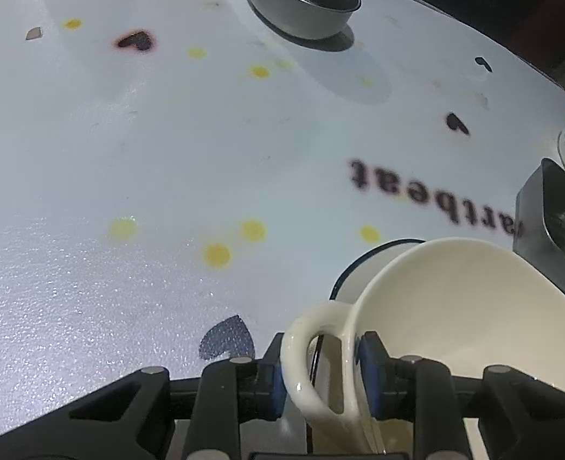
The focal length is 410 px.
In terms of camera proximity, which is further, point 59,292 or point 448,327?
point 448,327

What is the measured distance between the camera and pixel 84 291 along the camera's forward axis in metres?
0.189

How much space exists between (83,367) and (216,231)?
0.342 ft

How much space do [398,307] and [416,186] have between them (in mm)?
138

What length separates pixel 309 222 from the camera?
25.0 centimetres

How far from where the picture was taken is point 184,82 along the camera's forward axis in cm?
27.3

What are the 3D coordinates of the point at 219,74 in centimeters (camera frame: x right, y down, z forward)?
(-4.9, -11.7, 28.8)

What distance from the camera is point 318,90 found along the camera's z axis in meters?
0.313

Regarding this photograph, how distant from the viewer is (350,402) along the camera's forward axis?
4.95 inches

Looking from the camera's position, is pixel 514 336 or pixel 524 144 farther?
pixel 524 144

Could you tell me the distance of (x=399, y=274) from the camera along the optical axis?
18.1 cm

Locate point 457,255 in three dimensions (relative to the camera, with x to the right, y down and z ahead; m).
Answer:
(0.091, 0.013, 0.197)

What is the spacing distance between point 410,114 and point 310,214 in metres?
0.158

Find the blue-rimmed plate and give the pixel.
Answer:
(371, 254)

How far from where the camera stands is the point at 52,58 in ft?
0.815

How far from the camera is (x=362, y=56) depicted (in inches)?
14.15

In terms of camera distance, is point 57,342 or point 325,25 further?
point 325,25

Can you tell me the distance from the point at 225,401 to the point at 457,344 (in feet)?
0.554
